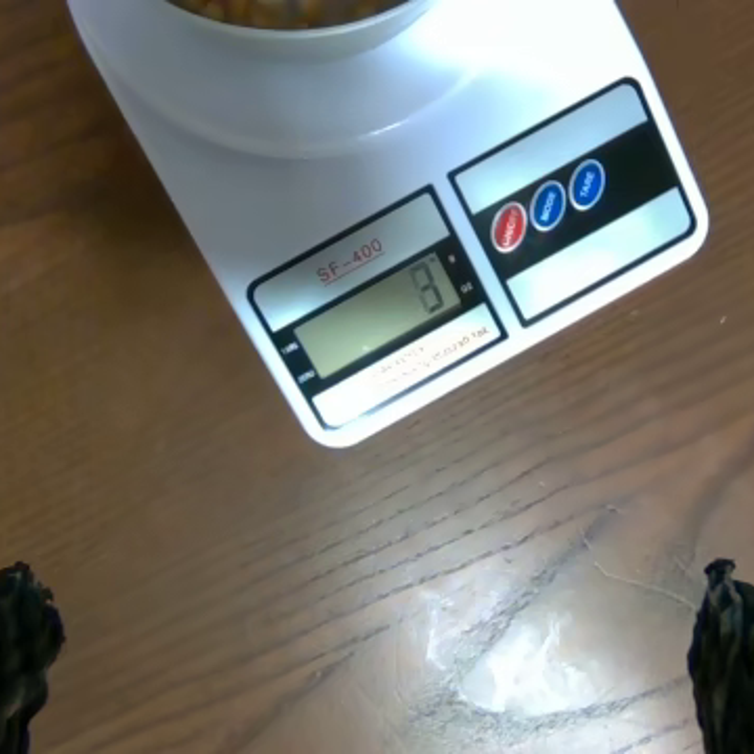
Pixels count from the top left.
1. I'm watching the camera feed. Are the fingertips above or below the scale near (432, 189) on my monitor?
The fingertips appear below the scale near (432, 189) in the camera image.
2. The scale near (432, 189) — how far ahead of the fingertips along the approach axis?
It's 14.8 cm.
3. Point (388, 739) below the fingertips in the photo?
Yes.
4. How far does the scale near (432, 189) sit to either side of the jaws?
My estimate is 1.7 cm to the right.
